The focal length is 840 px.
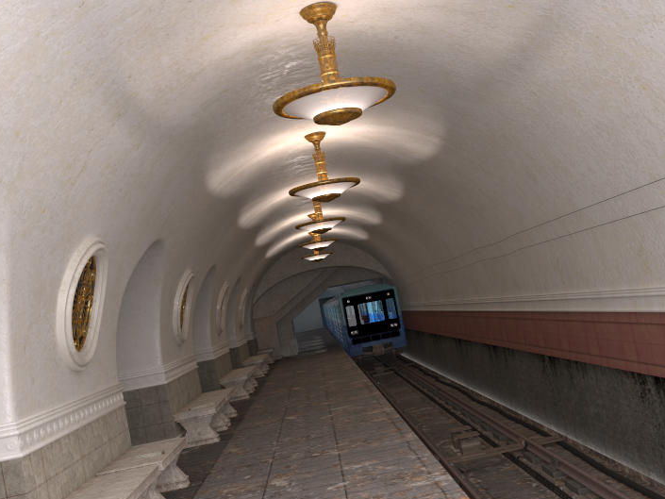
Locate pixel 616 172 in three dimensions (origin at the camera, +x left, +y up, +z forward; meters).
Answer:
(-2.71, 0.74, 7.87)

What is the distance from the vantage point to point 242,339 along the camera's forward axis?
85.3ft

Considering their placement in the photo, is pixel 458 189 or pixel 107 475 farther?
pixel 458 189

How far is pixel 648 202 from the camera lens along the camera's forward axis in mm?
7571

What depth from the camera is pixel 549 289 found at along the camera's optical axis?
38.2 ft

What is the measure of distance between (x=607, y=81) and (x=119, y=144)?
4067 millimetres

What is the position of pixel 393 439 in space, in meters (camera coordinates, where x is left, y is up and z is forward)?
(-0.70, -2.17, 9.46)

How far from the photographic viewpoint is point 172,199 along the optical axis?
1011 centimetres

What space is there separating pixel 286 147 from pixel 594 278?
478cm

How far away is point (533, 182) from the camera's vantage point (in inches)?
400

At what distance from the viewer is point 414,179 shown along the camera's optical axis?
14.4m

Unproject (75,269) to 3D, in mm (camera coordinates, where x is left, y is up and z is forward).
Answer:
(2190, -173, 7323)

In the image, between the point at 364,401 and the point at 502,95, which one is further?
the point at 364,401

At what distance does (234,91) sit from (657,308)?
4667mm

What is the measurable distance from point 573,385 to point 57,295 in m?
7.46

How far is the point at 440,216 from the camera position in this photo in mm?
16057

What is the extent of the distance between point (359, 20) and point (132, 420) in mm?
7160

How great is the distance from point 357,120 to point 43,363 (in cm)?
561

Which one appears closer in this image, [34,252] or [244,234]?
[34,252]

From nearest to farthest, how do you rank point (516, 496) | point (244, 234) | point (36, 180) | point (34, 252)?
point (36, 180)
point (34, 252)
point (516, 496)
point (244, 234)

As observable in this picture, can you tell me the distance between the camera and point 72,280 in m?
7.30

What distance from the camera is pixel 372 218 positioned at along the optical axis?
70.2ft

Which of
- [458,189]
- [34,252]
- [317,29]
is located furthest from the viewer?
[458,189]
